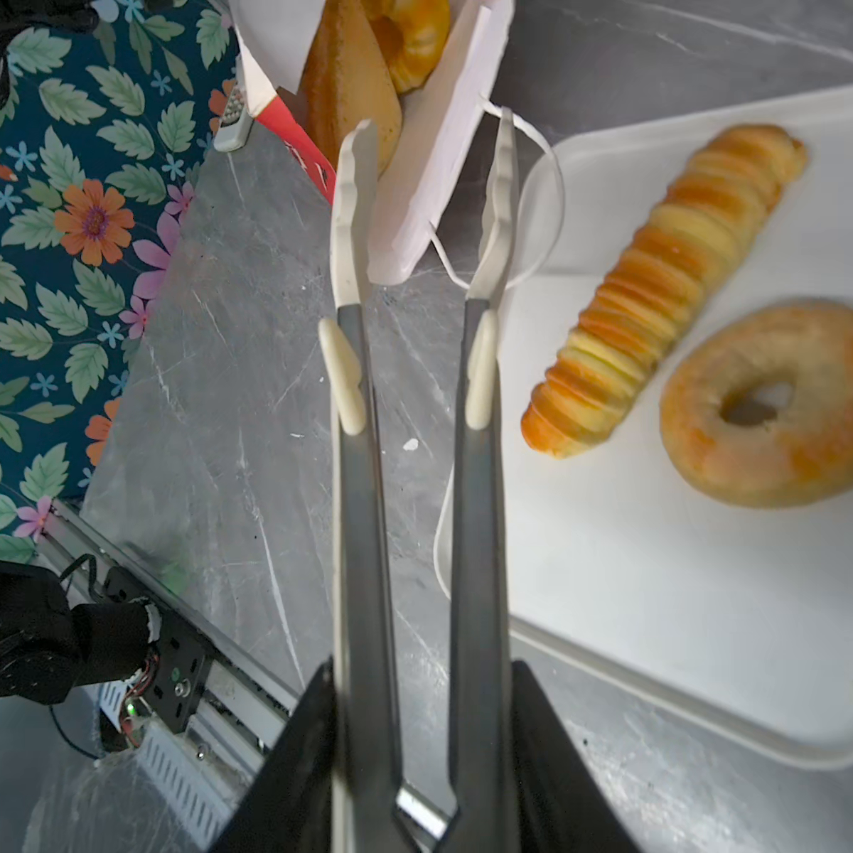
Q: In image terms, which way, right or left, should the gripper shift to go from the brown wedge over to the long ridged loaf?
A: right
Q: To centre the long ridged loaf in a zoomed-in view, which direction should the view window pan, right or left?
A: right
Q: With two side-by-side cameras at this spot, which would have the bigger pixel offset between views: the brown wedge or the long ridged loaf?
A: the long ridged loaf
Q: If the two vertical halves of the frame changed places, would the white tray seen at x=704, y=628 be found to the left of the centre line?
A: yes
Q: If you pan a magnifier upward starting at the photo's bottom edge, which of the long ridged loaf or the brown wedge does it pass over first?
A: the long ridged loaf
